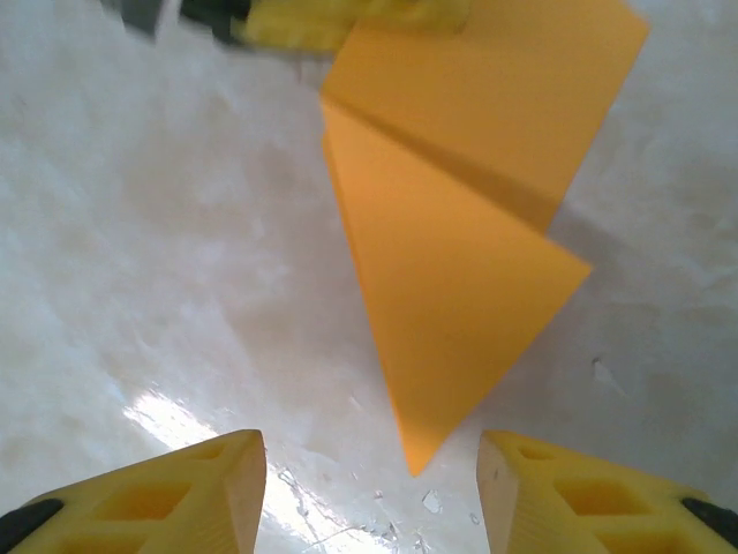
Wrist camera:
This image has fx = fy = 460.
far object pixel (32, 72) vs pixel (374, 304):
pixel (32, 72)
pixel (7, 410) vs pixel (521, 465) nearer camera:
pixel (521, 465)
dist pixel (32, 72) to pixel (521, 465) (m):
0.265
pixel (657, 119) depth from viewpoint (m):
0.172
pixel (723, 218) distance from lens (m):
0.165
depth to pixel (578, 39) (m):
0.175
